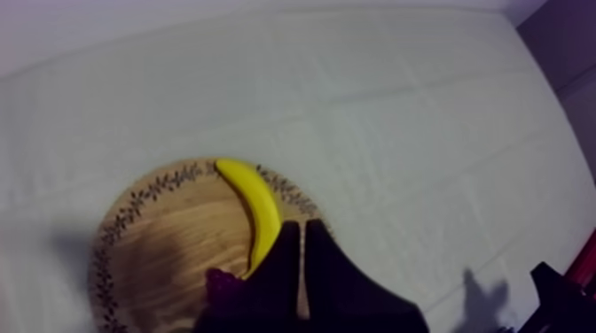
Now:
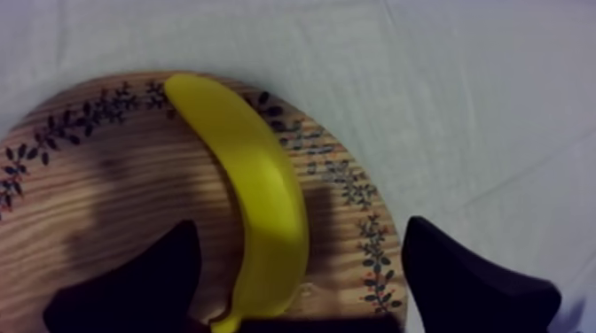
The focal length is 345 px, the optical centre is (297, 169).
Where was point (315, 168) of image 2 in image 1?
[284, 198]
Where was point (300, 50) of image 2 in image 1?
[275, 144]
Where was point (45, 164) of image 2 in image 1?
[155, 200]
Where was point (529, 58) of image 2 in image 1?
[416, 126]
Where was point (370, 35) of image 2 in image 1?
[310, 133]
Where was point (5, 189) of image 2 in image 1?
[130, 213]
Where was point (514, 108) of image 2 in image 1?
[404, 158]
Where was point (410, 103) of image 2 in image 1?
[334, 164]
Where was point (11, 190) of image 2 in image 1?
[133, 213]
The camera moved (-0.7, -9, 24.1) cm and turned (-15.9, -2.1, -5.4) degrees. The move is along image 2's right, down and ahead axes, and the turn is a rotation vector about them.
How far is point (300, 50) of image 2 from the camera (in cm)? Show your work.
In image 1: (275, 144)
Lens distortion: small
Corrected for the turn = (275, 144) rotated by (15.9, 2.1, 5.4) degrees = (294, 42)
Shift in y = 42 − 50 = -8 px, too small to triangulate
Depth by eye ≈ 23.5 cm
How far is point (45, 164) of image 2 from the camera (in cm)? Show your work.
In image 1: (155, 200)
Lens distortion: too large to triangulate
Depth by eye ≈ 18.0 cm
